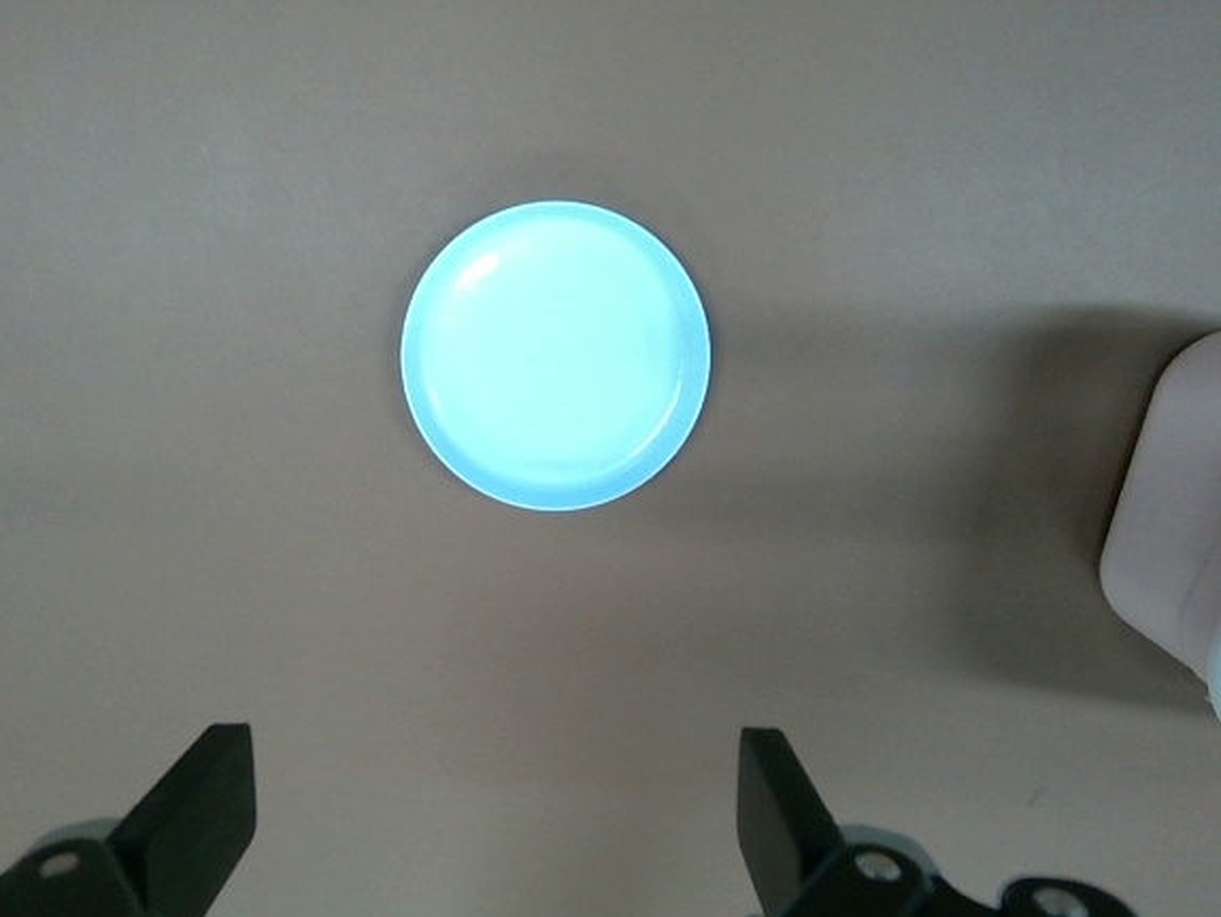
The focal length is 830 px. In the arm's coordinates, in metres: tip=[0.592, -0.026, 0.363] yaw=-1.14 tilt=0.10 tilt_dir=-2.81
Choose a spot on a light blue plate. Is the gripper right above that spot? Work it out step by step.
Light blue plate: at (556, 337)
Where the gripper would land: (536, 454)
Offset right in the image ≈ 0.015 m
Offset up in the image ≈ 0.073 m
Image right, in the arm's axes = (cos(yaw), sin(yaw)) = (cos(-1.14), sin(-1.14)) = (0.418, -0.909)
Image up, in the arm's axes = (-sin(yaw), cos(yaw)) = (0.909, 0.418)
Move = offset right * image right + offset up * image up = 0.015 * (0.418, -0.909) + 0.073 * (0.909, 0.418) = (0.073, 0.017) m
Target = tip + move = (0.592, -0.026) + (0.073, 0.017) = (0.665, -0.009) m
Length of the move = sqrt(0.073^2 + 0.017^2) = 0.075 m
Lined up (within 0.02 m)? 0.075 >= 0.02, so no
